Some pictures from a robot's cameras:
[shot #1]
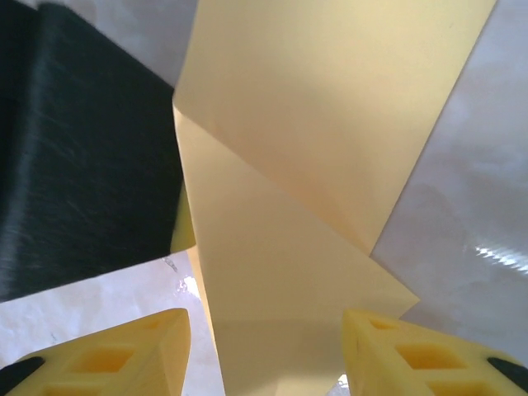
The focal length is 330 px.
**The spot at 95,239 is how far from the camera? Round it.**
0.07 meters

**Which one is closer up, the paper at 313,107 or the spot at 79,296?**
The paper at 313,107

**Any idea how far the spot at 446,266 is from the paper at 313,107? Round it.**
0.07 meters

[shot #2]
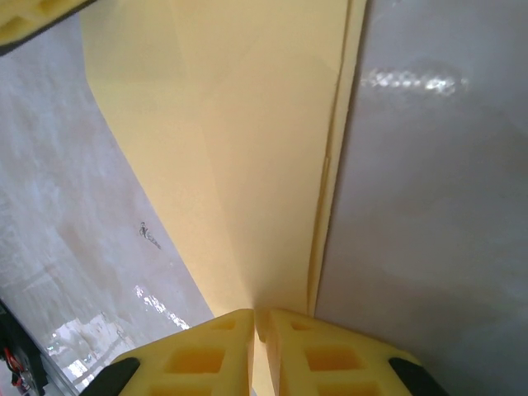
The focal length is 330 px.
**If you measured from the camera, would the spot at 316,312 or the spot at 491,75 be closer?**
The spot at 491,75

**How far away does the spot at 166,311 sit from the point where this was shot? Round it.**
0.13 meters

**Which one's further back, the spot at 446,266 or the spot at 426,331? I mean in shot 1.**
The spot at 446,266

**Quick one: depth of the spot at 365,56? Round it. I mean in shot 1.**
0.11 meters

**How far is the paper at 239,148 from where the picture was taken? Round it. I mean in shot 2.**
0.08 meters

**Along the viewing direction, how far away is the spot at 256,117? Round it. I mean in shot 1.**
0.12 meters

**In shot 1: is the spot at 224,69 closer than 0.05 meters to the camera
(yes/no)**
No

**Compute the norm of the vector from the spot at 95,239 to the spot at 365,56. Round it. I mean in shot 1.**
0.10 meters

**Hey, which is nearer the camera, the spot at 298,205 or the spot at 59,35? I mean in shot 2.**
The spot at 298,205

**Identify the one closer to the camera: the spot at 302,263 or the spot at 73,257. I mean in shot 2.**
The spot at 302,263

